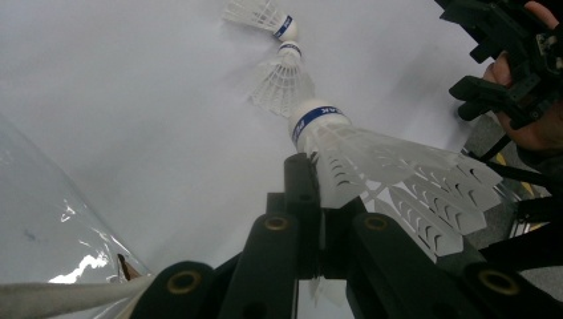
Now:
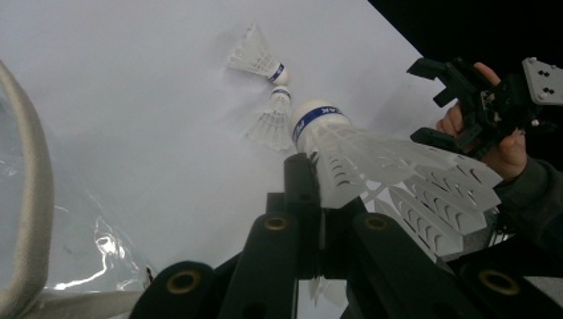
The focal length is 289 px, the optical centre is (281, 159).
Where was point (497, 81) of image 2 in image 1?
[554, 24]
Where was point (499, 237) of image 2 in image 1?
[521, 227]
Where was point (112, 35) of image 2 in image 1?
out of view
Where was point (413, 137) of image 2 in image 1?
[453, 91]
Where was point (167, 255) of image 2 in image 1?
[155, 241]
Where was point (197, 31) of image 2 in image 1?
out of view
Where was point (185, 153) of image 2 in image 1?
[175, 119]
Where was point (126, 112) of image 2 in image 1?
[103, 69]
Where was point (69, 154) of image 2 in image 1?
[30, 119]
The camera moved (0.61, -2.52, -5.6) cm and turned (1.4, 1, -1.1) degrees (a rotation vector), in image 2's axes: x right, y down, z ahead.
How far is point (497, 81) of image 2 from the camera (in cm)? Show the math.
In image 1: (554, 24)
Lens distortion: small
Without the rotation = (554, 24) rotated by (-1.4, -1, 1.1) degrees = (544, 40)
Parallax in x = 544 - 497 = 47 px
Pixels from centre = 544 - 281 = 263 px
Depth = (focal length * move right - pixels from centre * move ahead) / parallax = (289 * 0.61 - 263 * (-5.6)) / 47 = (176.29 - (-1472.8)) / 47 = 1649.09 / 47 = 35.1 cm
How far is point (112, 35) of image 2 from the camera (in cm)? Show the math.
In image 1: out of view, so can't triangulate
Estimated depth ~ 32.9 cm
